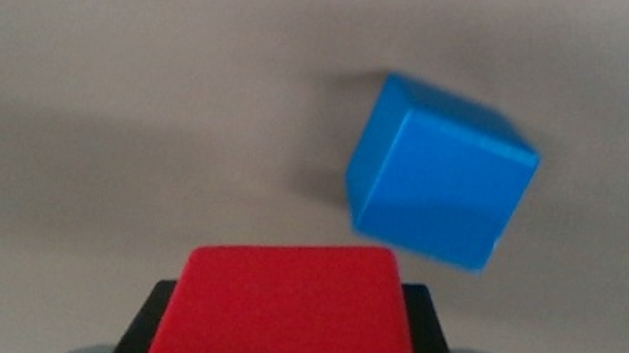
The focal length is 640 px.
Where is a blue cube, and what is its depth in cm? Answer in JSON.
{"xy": [441, 172], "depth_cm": 21.5}
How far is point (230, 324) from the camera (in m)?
0.125
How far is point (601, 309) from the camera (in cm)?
28.9
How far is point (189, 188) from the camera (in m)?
0.266
